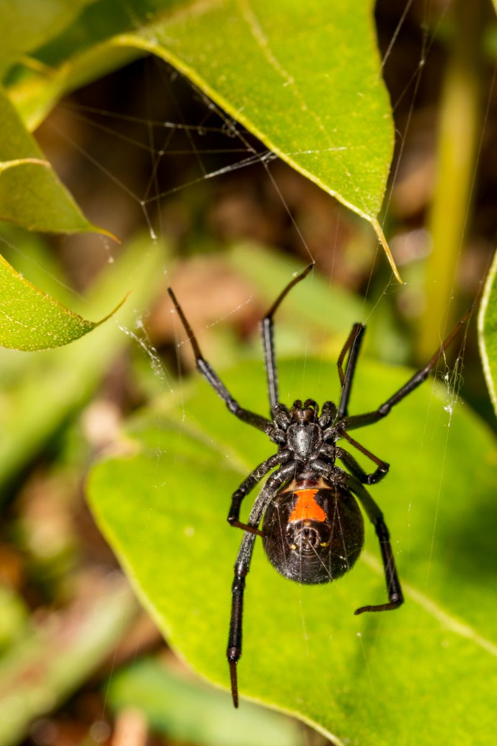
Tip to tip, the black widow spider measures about 2.9cm.
